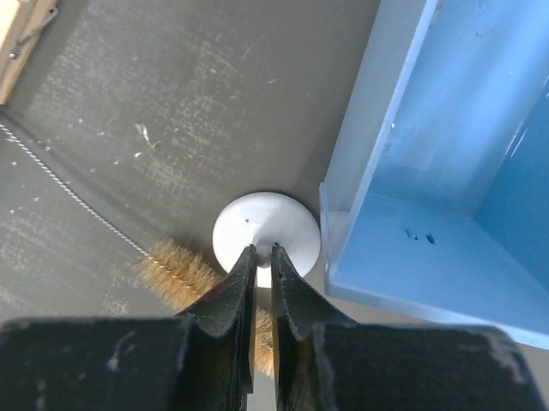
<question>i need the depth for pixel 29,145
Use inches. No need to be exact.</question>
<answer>around 6in</answer>
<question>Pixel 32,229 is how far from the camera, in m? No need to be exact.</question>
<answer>around 0.17m</answer>
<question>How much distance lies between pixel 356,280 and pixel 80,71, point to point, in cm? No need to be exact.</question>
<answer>around 14cm</answer>
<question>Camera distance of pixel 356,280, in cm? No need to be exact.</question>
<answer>around 9cm</answer>
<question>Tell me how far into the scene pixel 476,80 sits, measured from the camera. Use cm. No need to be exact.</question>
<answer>around 13cm</answer>
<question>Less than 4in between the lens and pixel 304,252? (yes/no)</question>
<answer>no</answer>
